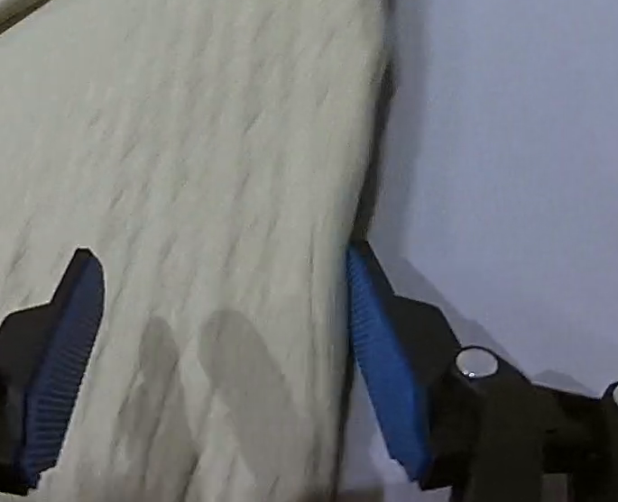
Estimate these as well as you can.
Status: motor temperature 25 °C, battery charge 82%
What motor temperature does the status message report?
The reported motor temperature is 25 °C.
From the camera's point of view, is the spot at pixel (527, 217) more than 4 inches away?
yes
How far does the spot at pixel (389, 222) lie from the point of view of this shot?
5.9 inches
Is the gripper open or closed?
It is open
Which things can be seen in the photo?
A cream textured fabric, a pale bluish-white surface, and two black gripper fingers with blue ridged pads are in view.
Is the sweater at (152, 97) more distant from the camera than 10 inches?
no
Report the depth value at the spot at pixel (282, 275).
5.7 inches
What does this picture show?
A robot gripper's two jaws are spread over the edge of a cream, ribbed piece of fabric lying on a pale surface.
